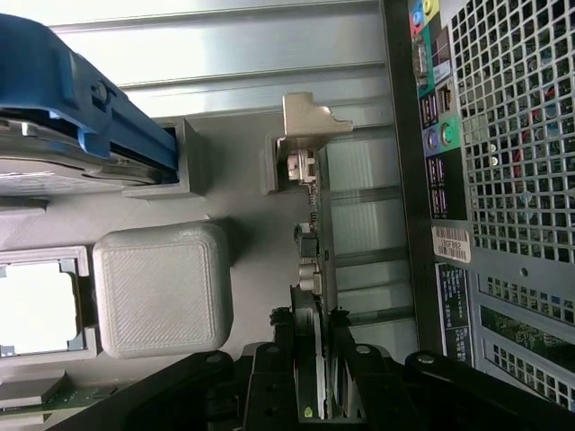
Question: How far does the camera sit from the silver hard drive, in inches?
Answer: 3.4

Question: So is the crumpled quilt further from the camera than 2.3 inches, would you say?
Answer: crumpled quilt not visible

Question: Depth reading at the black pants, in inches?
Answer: not in this picture

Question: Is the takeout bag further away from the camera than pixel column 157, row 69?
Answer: no takeout bag in this image

